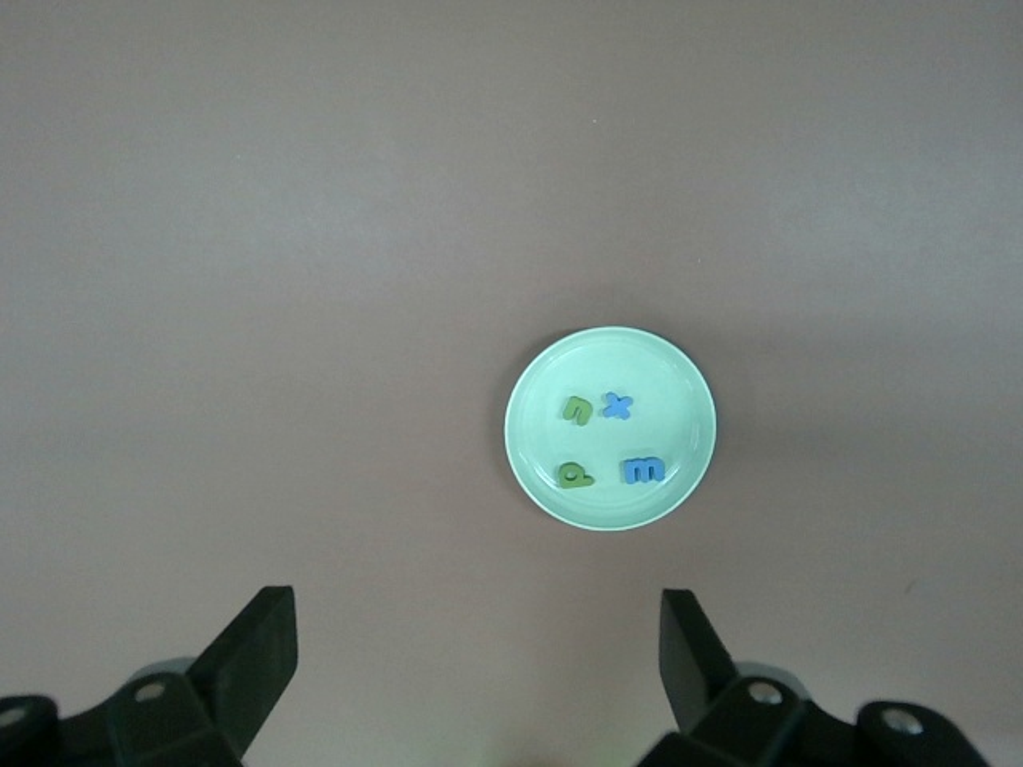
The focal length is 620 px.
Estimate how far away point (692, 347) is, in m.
0.599
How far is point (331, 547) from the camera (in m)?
0.641
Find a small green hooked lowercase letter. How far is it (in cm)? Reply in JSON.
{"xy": [573, 475], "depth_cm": 61.5}
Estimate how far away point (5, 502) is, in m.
0.635
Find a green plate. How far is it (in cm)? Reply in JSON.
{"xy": [609, 419], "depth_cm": 60.9}
